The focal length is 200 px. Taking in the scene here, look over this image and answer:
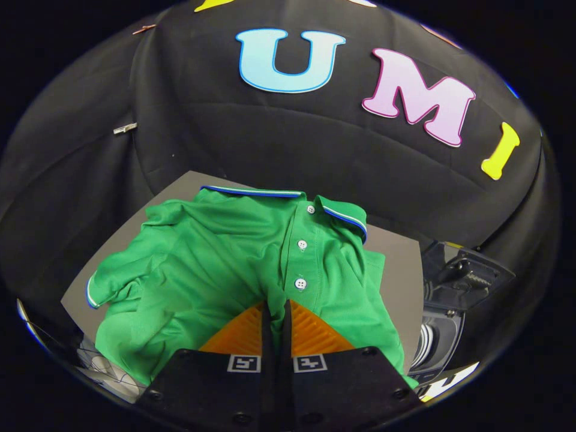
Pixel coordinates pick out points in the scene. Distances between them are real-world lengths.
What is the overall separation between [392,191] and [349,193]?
0.544ft

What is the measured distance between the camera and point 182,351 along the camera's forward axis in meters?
0.056

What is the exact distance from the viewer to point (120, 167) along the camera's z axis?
0.566 meters

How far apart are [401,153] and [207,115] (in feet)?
2.189

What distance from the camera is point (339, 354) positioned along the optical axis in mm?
61

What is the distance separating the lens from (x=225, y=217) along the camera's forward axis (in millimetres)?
180

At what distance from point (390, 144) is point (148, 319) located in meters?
0.700

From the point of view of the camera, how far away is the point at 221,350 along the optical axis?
68 mm

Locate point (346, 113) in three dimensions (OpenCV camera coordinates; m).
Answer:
(0.176, -0.350, 0.492)

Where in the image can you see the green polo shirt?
(214, 263)

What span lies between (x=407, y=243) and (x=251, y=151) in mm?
597

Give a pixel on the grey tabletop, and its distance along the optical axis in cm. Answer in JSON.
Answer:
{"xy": [400, 263], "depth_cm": 19.5}

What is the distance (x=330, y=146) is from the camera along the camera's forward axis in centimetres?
58.7

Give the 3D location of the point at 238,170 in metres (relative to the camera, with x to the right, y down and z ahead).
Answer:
(-0.189, -0.202, 0.724)

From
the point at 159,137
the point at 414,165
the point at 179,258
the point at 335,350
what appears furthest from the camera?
the point at 159,137

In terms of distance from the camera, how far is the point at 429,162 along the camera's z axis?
0.516m

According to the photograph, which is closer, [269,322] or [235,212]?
[269,322]

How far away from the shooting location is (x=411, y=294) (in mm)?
164

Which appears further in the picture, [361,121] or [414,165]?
[414,165]
